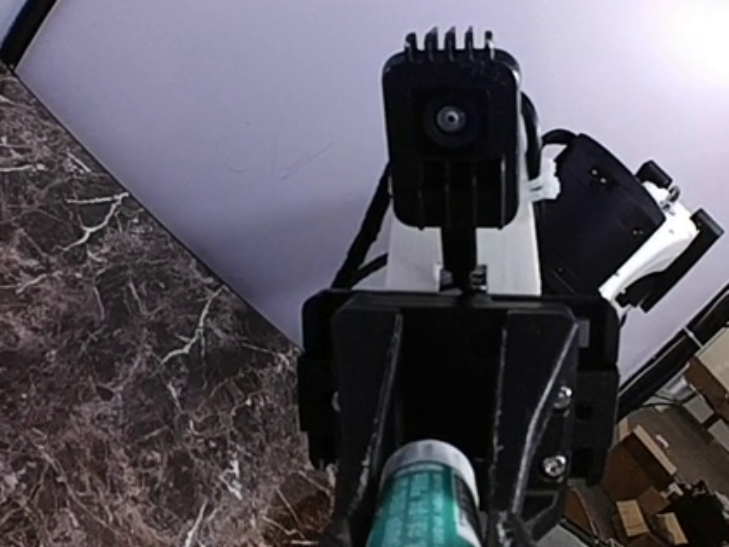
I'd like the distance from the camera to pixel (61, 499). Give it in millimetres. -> 365mm
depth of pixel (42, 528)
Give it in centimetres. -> 33.6cm
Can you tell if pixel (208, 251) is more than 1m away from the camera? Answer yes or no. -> no
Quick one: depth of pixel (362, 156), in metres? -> 0.741m
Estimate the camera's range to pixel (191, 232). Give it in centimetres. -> 80.9cm
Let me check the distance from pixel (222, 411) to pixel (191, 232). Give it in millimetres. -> 326mm
